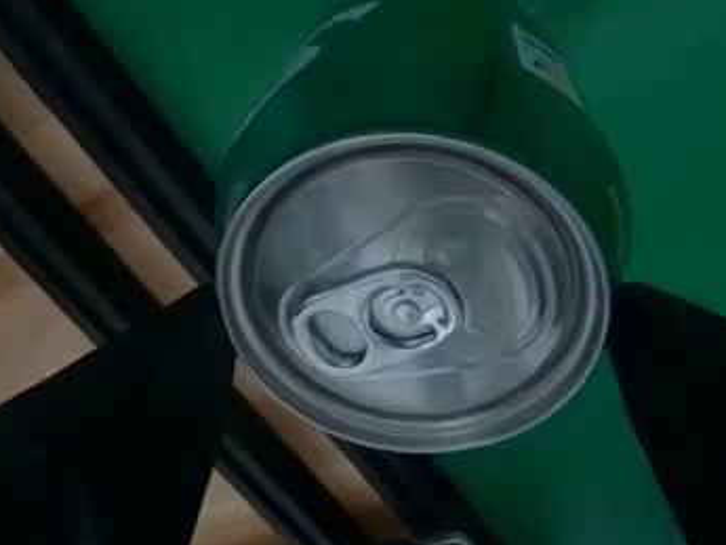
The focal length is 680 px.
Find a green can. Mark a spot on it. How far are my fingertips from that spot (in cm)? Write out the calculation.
Where the fingertips would meet: pixel (417, 315), depth: about 11.0 cm
Green can: pixel (426, 207), depth: about 8.9 cm
Ahead = object depth - fingertip depth = 8.9 - 11.0 = -2.1 cm
Right of the fingertips: about -0.1 cm
Down from the fingertips: about -1.8 cm
Distance = sqrt(ahead^2 + right^2 + down^2) = sqrt((-2.1)^2 + (-0.1)^2 + (-1.8)^2) = 2.8 cm
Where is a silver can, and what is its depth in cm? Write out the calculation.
Position in the image: (417, 287)
Edge pixels: (219, 292), (609, 292)
Apparent size = 609 - 219 = 390 px
True size: about 5.4 cm
Depth = focal length * true size / apparent size = 680 * 5.4 / 390 = 9.4 cm
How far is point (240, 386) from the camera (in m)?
0.264
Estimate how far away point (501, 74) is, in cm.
9.8
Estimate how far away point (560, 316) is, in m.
0.094
